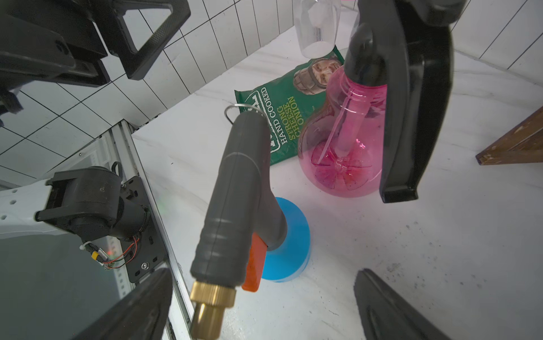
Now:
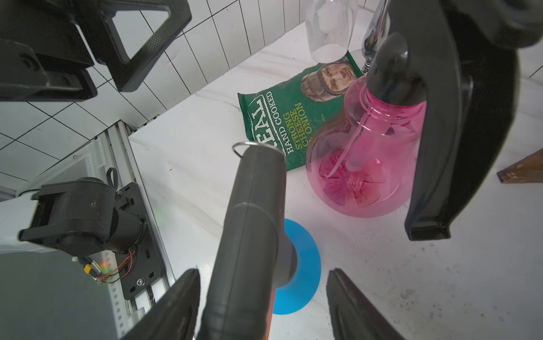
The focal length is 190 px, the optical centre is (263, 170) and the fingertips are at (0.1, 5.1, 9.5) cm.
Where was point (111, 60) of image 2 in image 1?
[122, 51]
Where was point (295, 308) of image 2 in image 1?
[285, 274]
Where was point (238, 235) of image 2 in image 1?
[230, 175]
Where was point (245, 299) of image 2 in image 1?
[234, 220]
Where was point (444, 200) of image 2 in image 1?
[411, 167]
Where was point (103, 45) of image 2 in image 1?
[115, 38]
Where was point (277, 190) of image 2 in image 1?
[262, 146]
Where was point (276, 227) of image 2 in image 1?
[260, 172]
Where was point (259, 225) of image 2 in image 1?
[245, 168]
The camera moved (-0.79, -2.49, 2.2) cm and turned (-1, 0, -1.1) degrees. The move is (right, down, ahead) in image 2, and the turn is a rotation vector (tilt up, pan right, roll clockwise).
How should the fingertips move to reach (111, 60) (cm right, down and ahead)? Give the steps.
Match in image 1: (122, 51)
Lens distortion: small, but non-square pixels can throw off triangulation
Estimated depth ≈ 13.0 cm
Right of the camera ≈ -10.5 cm
Down from the camera ≈ -7.0 cm
From the fingertips = (right, down, depth) − fingertips = (-10.5, -7.0, 13.0) − (0.1, 5.1, 9.5) = (-10.6, -12.1, 3.5) cm
Between the fingers? no
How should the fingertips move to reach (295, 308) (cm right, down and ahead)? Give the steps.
Match in image 1: (285, 274)
Lens distortion: small
With the camera's turn undone = (285, 274) rotated by (1, 0, 1.1) degrees = (283, 270)
Disparity in y = 270 − 308 = -38 px
Pixels from centre = 270 − 170 = 100 px
Depth = (focal length × move down − pixels from centre × move ahead) ÷ disparity = (190 × (-2.49) − 100 × 2.2) ÷ (-38) = (-473.1 − 220) ÷ (-38) = -693.1 ÷ (-38) = 18.2 cm
Right of the camera ≈ 3.1 cm
Down from the camera ≈ 12.3 cm
From the fingertips = (right, down, depth) − fingertips = (3.1, 12.3, 18.2) − (0.1, 5.1, 9.5) = (3.0, 7.2, 8.7) cm
Between the fingers? no
